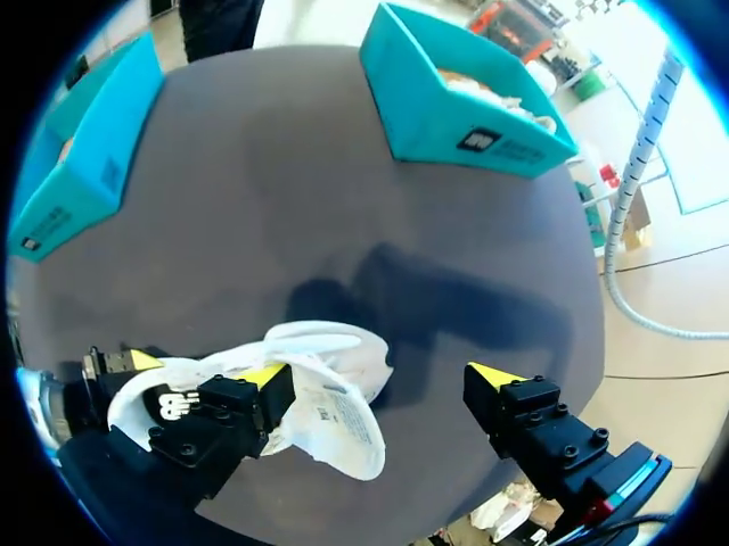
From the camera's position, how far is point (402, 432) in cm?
26.0

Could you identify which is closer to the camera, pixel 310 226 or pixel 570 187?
pixel 310 226

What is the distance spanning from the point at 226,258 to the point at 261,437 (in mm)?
214

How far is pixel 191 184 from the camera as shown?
8.29 inches

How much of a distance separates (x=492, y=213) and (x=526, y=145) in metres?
0.135

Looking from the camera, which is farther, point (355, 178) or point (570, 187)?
point (570, 187)

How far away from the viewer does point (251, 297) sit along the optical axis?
22.7cm

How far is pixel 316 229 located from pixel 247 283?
0.097 metres

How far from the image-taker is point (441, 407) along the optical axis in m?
0.282

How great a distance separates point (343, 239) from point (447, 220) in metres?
0.150

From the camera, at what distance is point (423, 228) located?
30.5 cm

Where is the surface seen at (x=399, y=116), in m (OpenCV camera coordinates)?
(0.025, -0.217, 0.265)

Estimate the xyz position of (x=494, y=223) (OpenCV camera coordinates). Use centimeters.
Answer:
(18.8, -9.2, 35.6)

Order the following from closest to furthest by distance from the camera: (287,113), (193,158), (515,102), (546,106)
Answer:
1. (193,158)
2. (287,113)
3. (515,102)
4. (546,106)

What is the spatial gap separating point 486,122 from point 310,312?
0.311 m

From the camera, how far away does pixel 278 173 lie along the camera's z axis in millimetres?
251

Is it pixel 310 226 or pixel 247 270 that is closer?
pixel 247 270

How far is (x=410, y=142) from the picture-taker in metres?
0.273

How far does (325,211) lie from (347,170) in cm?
6.6

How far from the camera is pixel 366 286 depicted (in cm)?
27.1

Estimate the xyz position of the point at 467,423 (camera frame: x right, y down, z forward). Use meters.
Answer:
(0.129, 0.214, 0.293)

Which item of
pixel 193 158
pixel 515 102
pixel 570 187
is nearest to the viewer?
pixel 193 158

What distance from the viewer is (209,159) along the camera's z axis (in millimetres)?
220
